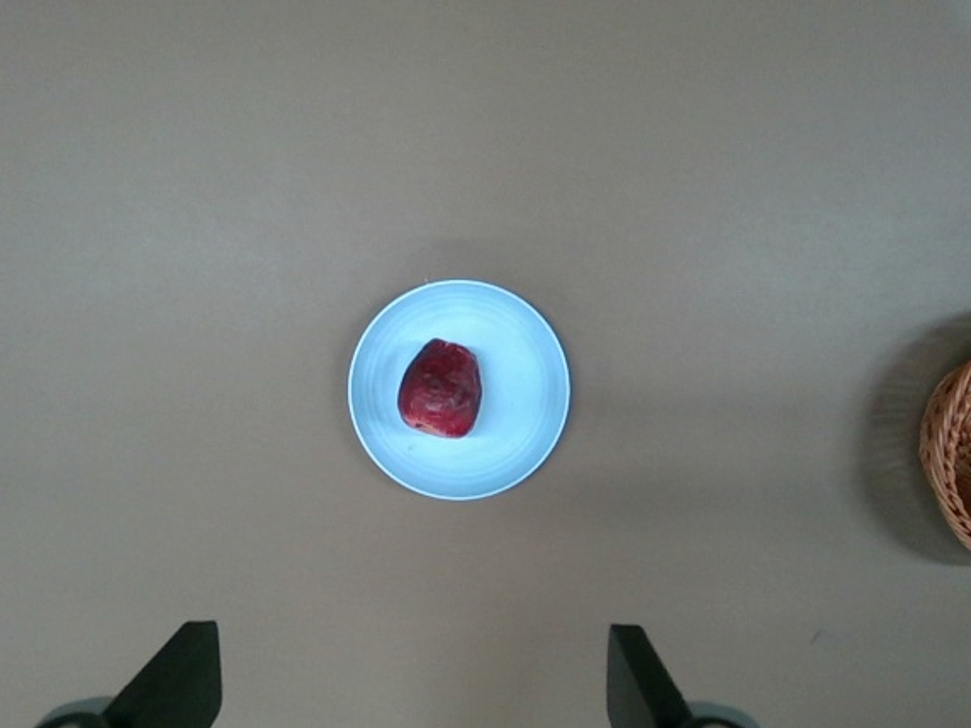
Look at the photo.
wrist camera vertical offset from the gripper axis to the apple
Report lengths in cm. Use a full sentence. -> In the wrist view, the vertical jog that puts the tool tip in line with the apple is 5.2 cm up.
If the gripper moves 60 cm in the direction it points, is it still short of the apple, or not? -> no
